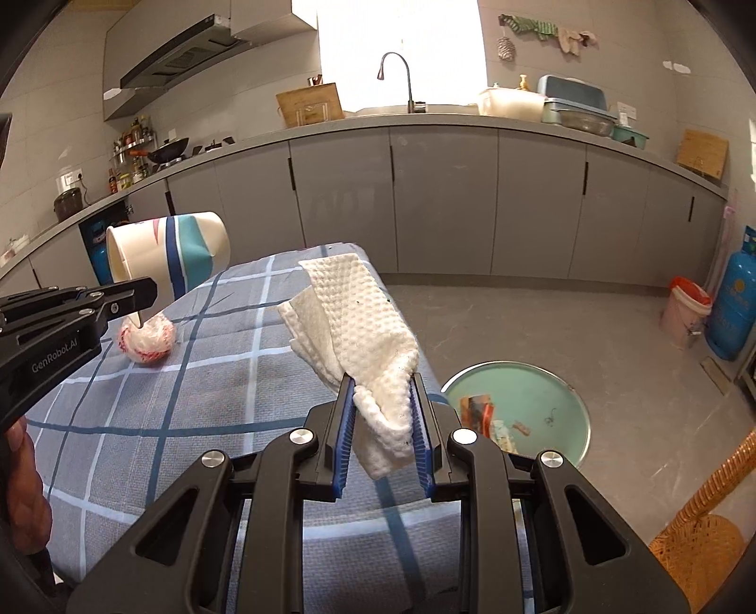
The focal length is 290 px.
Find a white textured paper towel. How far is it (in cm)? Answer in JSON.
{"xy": [345, 327], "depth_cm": 12.7}
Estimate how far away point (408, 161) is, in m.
1.03
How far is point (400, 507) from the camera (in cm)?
16.7
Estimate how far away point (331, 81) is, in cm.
128.5
